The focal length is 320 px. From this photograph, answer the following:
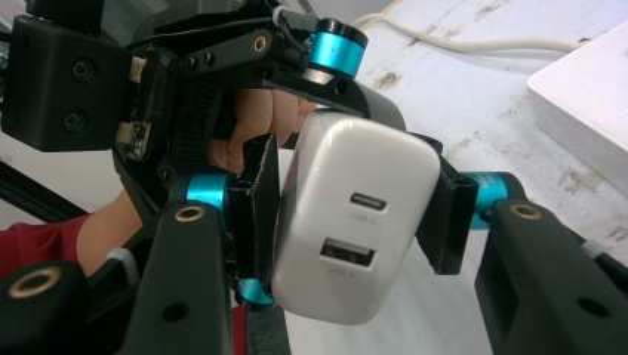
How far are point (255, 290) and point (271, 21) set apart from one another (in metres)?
0.101

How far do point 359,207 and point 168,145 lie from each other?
3.81 inches

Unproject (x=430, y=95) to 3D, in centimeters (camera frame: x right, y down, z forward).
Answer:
(9.6, -6.8, 26.2)

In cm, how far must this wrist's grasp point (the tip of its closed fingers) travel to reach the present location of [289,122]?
8.1

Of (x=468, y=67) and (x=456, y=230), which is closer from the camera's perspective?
(x=456, y=230)

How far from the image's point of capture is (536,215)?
0.250ft

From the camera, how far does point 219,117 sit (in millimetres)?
159

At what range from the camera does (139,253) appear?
76mm

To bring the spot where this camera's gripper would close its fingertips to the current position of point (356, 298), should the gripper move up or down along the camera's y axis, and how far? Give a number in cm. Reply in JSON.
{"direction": "down", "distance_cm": 2.9}

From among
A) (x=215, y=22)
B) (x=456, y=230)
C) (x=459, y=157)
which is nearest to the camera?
(x=456, y=230)

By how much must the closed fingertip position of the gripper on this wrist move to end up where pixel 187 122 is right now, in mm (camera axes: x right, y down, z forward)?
(-64, -33, 28)

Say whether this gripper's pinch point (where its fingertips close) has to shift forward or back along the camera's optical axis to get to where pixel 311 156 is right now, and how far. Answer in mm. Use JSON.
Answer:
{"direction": "back", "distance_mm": 29}

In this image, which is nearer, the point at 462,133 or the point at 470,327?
the point at 470,327

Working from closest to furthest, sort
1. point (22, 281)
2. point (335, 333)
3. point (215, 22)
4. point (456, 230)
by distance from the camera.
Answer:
1. point (22, 281)
2. point (456, 230)
3. point (215, 22)
4. point (335, 333)

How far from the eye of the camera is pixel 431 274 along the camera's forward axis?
6.40 inches

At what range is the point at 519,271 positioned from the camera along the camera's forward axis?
63 millimetres

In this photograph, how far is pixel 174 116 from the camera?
0.138 m

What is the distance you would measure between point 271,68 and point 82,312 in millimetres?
85

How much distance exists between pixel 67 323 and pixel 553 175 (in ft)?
0.631

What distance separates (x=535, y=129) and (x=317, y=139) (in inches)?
6.27

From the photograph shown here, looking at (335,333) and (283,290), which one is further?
(335,333)

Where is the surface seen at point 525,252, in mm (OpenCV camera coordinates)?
(42, 15, 64)

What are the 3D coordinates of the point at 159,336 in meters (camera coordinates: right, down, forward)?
(-0.022, 0.022, 0.045)

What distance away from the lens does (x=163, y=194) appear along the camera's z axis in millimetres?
139

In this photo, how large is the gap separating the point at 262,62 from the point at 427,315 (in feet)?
0.435

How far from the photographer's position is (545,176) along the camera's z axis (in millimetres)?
159

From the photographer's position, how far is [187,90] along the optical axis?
0.135 m
